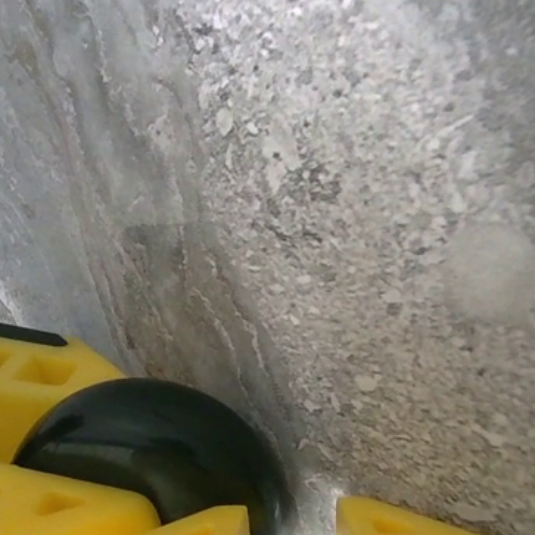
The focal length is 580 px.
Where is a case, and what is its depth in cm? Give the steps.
Pixel: (167, 448)
Endpoints: (148, 498), (200, 393)
Span in the image = √((200 - 148)² + (498 - 393)²) = 117 px
Real span ≈ 1.9 cm
Depth = focal length · real span / span in the image = 580 · 1.9 / 117 = 9.4 cm
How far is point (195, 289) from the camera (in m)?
0.109
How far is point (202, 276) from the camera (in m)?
0.106
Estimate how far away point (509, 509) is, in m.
0.075
